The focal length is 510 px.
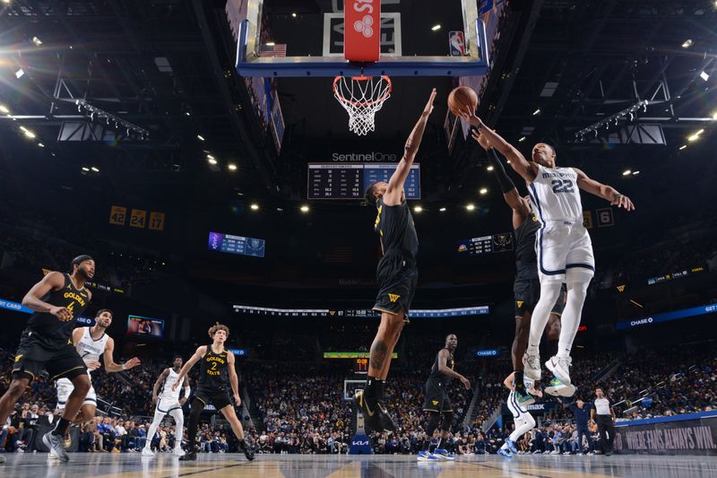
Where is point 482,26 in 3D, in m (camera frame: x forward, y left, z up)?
(6.33, -1.55, 2.65)

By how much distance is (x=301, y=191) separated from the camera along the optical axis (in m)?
22.2

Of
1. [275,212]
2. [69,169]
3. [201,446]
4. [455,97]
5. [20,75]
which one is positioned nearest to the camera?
[455,97]

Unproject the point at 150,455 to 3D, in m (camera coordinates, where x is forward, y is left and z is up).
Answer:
(10.16, 4.17, -4.32)

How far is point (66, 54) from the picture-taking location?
13008mm

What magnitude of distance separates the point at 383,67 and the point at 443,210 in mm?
19337

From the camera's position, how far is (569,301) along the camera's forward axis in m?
4.61

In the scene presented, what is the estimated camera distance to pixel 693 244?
2372cm

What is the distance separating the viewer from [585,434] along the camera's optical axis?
1273 cm

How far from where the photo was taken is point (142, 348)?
2788 centimetres

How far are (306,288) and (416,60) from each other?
24.9 m

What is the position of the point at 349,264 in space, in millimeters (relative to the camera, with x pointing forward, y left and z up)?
(29250, 542, -1446)

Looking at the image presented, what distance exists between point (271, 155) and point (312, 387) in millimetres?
14483

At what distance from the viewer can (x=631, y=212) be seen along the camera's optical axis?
2561cm

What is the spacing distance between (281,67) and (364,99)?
615 cm

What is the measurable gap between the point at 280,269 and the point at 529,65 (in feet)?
66.4

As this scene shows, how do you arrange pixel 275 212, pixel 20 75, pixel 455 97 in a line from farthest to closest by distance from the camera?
pixel 275 212, pixel 20 75, pixel 455 97

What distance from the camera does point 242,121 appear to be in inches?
592

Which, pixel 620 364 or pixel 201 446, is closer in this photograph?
pixel 201 446

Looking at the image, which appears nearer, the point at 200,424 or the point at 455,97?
the point at 455,97

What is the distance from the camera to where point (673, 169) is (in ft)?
76.3

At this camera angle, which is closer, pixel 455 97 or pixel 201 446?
pixel 455 97

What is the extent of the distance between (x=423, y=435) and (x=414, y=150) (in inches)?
726
